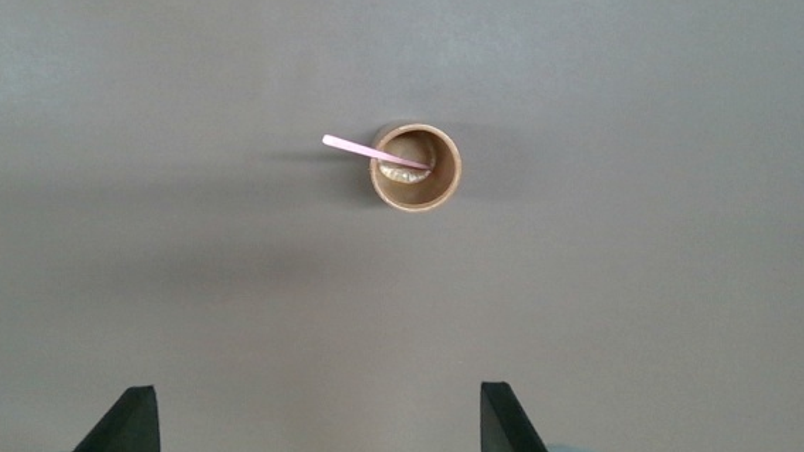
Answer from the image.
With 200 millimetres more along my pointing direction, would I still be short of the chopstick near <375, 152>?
yes

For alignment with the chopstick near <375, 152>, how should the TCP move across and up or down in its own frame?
right 31 millimetres, then up 58 millimetres

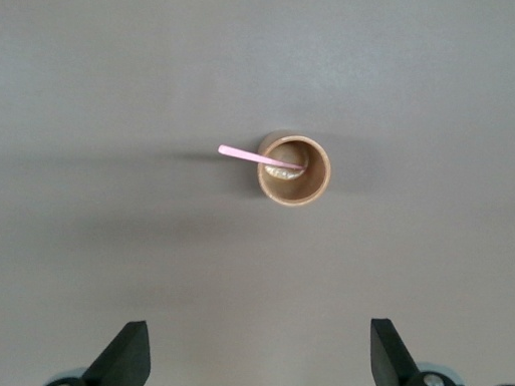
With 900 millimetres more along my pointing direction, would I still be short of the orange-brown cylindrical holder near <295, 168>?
no

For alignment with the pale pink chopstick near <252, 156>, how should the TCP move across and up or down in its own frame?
left 21 millimetres, then up 62 millimetres

